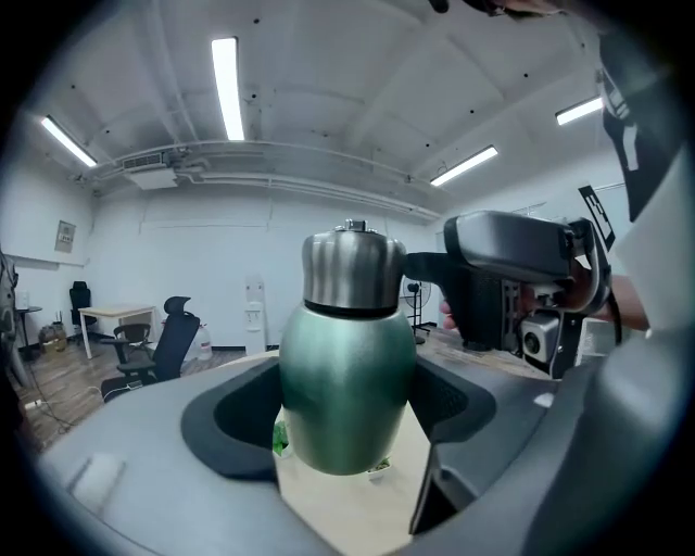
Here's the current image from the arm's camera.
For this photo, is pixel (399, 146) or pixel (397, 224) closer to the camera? Pixel (399, 146)
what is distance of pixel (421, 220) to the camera 3.96 m
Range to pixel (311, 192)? 2.57 m
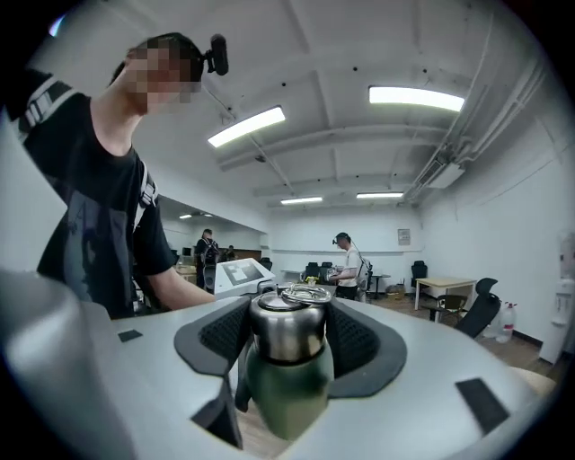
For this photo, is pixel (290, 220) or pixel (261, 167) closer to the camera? Pixel (261, 167)
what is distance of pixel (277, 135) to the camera 2.39 m
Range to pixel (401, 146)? 2.05 m
